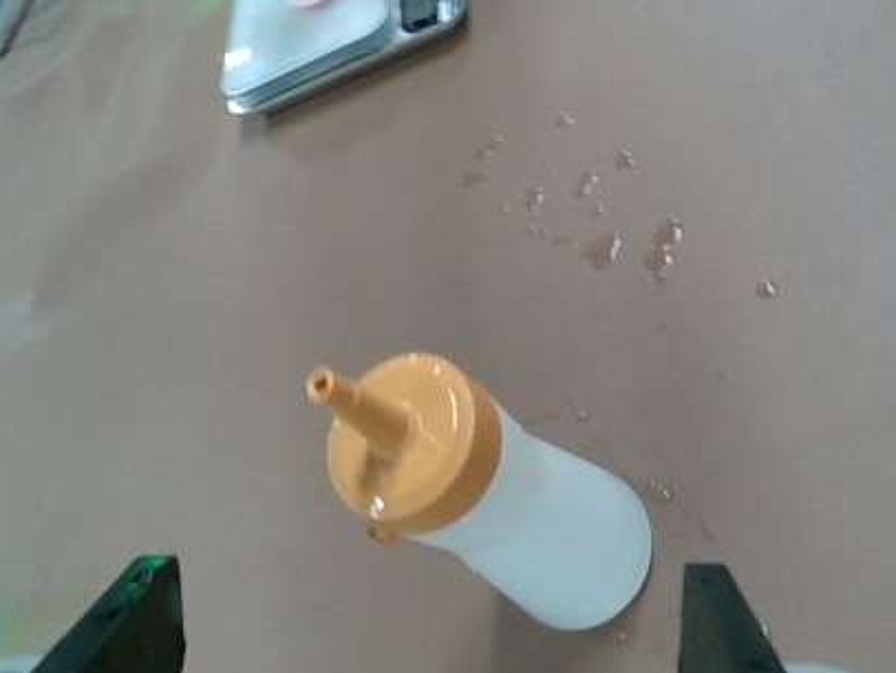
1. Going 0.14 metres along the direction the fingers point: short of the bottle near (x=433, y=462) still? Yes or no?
no
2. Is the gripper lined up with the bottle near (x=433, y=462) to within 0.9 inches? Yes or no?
yes
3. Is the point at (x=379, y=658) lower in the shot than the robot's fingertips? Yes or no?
yes
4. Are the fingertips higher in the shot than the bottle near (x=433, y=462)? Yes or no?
no
